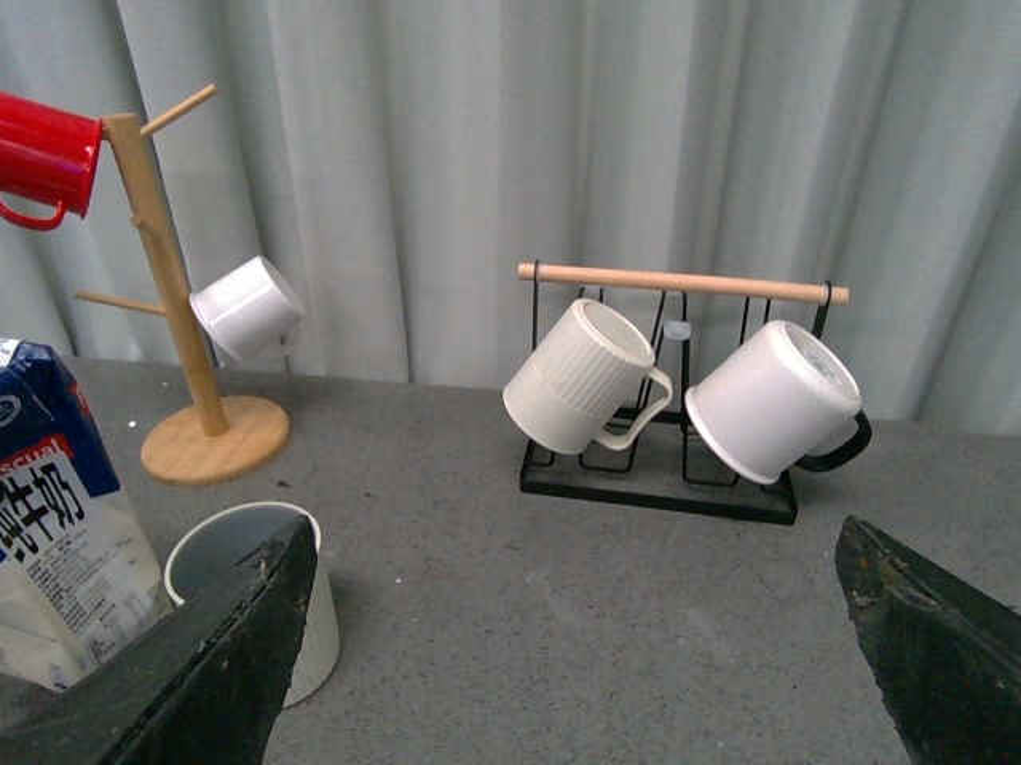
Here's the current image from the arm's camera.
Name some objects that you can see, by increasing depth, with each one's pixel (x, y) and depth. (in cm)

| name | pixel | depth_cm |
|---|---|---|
| milk carton | [80, 577] | 32.1 |
| white mug | [219, 542] | 37.7 |
| red mug | [48, 155] | 41.3 |
| white mug | [782, 400] | 42.5 |
| white mug | [563, 396] | 46.5 |
| white mug | [251, 311] | 52.2 |
| black dish rack | [669, 466] | 56.4 |
| wooden mug tree | [216, 439] | 59.2 |

